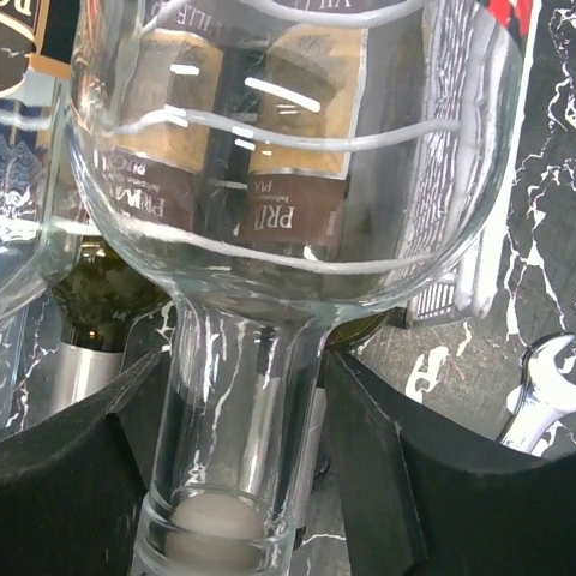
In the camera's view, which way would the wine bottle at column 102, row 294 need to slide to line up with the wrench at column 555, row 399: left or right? right
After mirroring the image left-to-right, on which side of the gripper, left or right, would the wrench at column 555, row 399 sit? left
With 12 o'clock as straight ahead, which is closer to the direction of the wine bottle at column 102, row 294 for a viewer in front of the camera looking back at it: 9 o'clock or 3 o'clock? 3 o'clock
